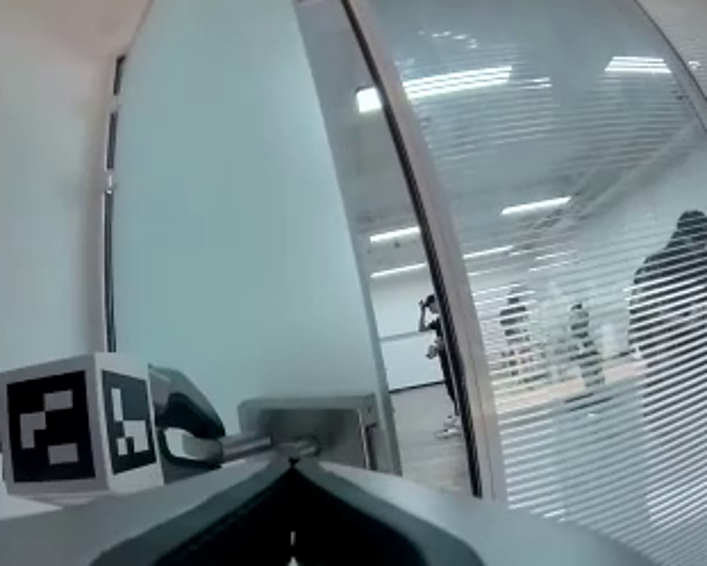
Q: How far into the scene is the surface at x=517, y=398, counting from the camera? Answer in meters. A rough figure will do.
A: 0.70 m.
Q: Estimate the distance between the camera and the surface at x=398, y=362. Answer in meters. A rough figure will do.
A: 0.74 m.
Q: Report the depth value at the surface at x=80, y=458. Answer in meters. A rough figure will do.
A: 0.12 m.
